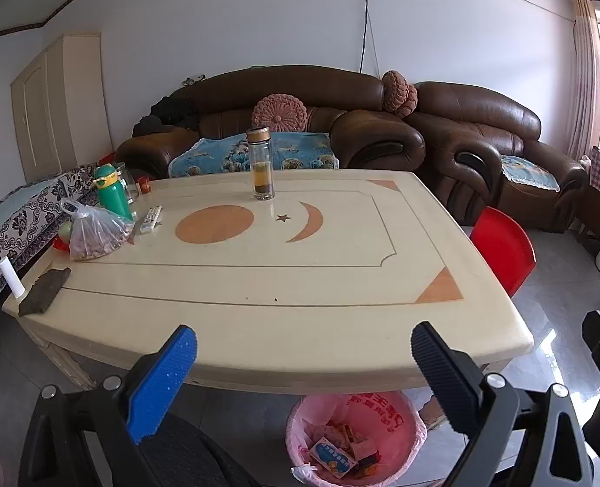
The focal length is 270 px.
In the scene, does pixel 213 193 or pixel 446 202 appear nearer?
pixel 213 193

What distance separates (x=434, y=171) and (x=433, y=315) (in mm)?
1253

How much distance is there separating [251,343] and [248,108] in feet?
5.952

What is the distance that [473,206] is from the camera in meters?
1.396

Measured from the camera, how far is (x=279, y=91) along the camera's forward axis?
65.55 inches

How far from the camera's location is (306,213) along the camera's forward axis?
2.229 ft

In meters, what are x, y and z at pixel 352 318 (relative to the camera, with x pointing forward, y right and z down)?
(0.393, 0.081, 0.114)

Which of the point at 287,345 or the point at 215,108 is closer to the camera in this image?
the point at 287,345

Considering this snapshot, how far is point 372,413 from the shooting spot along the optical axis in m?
0.519

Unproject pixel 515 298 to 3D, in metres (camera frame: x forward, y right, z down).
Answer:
(0.946, 1.029, 0.254)

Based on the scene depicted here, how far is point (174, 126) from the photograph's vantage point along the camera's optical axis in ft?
5.125

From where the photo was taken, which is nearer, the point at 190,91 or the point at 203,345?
the point at 203,345

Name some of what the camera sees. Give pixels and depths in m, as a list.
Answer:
- worktop [306, 321]: 0.393 m

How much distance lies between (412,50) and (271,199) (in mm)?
1912

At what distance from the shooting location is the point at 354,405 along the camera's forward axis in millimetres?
535

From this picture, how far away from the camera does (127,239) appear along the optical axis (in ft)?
2.012

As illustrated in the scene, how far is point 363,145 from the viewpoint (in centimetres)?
126.8

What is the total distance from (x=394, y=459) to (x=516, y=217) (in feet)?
5.487
